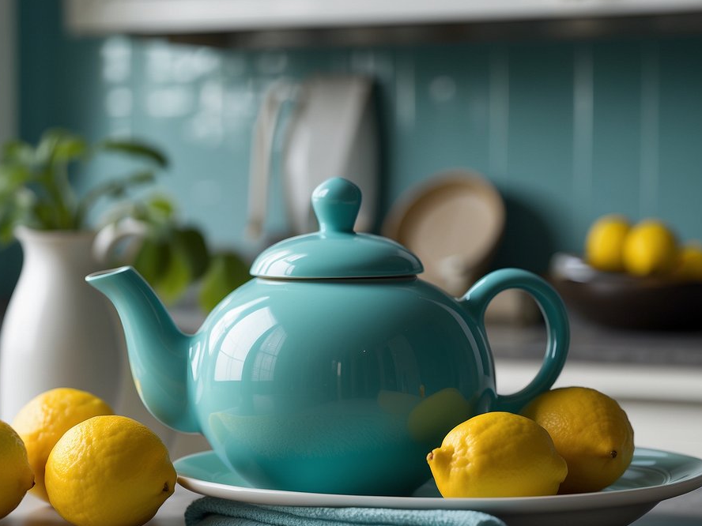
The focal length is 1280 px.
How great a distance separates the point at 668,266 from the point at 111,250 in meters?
1.39

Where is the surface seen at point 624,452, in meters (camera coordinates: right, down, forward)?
(0.18, 0.13, 0.86)

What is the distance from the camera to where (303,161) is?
2973 mm

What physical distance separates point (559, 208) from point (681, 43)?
17.4 inches

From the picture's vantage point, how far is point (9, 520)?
3.00 ft

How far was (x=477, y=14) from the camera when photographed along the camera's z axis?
2.53 m

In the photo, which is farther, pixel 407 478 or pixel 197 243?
pixel 197 243

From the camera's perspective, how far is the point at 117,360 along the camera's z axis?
125 centimetres

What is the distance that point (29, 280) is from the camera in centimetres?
125

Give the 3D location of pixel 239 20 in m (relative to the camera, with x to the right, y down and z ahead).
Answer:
(-0.24, -0.51, 2.69)

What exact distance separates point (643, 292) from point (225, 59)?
1299 mm

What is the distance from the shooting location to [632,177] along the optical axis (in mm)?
2814

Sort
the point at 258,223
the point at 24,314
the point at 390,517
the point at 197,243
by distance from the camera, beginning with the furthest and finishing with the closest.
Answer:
the point at 258,223
the point at 197,243
the point at 24,314
the point at 390,517

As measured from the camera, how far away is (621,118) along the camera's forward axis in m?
2.82

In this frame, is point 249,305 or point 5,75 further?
point 5,75

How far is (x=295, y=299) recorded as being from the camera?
2.84ft

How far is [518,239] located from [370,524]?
7.08ft

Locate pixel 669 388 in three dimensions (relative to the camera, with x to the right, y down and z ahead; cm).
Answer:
(55, 22, 222)

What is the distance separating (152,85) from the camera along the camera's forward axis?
3.24 meters

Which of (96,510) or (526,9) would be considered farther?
(526,9)

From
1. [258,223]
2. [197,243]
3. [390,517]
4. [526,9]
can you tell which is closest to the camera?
[390,517]

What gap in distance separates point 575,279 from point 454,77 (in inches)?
28.3

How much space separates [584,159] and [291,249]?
6.71 ft
